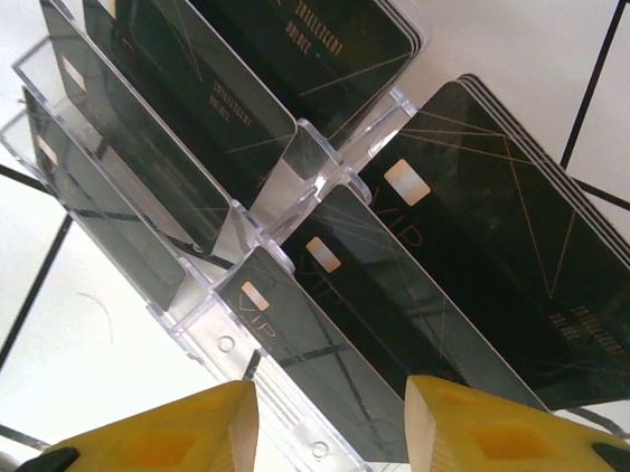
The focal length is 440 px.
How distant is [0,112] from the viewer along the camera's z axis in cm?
19.7

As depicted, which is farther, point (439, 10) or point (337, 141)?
point (439, 10)

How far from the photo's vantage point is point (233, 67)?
11.2cm

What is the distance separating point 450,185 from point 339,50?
4.0cm

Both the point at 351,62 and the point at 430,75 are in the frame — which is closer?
the point at 351,62

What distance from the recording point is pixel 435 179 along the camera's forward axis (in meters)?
0.101

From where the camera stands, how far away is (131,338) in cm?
19.2

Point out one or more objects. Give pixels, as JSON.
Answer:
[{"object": "clear slotted plastic rack", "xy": [205, 323]}, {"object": "credit cards", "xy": [500, 267]}]

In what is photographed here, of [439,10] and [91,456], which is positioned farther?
[439,10]

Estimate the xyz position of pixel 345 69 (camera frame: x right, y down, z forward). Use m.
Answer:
(0.007, -0.038, 0.102)

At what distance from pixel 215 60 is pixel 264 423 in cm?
14.9

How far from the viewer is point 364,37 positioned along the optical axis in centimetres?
9.6

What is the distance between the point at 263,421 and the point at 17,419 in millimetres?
104

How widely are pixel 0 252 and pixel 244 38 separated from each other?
153 millimetres

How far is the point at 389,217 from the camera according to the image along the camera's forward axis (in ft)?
0.365

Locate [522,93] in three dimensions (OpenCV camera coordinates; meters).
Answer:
(0.100, -0.069, 0.212)

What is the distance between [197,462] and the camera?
0.198ft

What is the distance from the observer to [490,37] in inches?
8.41
